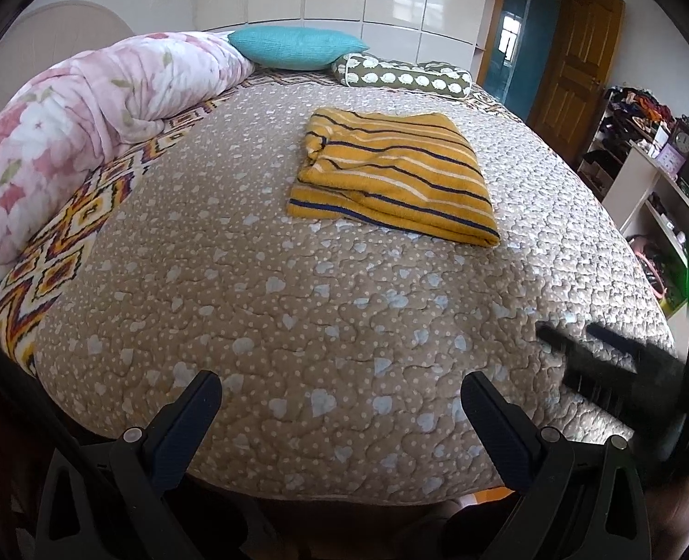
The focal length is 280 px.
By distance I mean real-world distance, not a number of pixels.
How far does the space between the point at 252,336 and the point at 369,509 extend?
147 millimetres

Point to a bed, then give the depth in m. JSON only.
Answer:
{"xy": [344, 332], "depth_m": 0.202}

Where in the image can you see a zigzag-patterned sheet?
(63, 254)

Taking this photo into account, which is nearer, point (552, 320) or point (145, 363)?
point (145, 363)

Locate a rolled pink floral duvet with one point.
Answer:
(82, 134)

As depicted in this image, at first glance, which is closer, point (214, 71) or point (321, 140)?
point (321, 140)

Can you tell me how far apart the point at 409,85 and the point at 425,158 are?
60.7 cm

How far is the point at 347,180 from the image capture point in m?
0.258

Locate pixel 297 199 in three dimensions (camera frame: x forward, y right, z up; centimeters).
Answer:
(27.5, -4.6, 8.1)

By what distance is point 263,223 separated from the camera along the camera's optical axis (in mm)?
274

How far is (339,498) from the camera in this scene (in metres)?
0.146

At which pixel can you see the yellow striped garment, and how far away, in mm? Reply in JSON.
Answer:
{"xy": [395, 175], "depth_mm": 264}

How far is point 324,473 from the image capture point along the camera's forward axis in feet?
0.494

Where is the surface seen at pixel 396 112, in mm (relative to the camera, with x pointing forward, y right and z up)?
(538, 113, 367)

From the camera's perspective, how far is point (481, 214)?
0.872ft

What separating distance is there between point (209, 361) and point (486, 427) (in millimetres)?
169

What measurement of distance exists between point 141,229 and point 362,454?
31.7 cm

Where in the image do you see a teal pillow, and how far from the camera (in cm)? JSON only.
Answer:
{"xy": [294, 49], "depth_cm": 62.4}

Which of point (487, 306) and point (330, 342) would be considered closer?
point (330, 342)

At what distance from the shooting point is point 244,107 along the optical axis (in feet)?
1.723

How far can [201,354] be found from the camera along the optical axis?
0.573 ft

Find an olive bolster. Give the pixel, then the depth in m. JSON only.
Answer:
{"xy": [409, 76], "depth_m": 0.667}

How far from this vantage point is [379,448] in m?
0.159
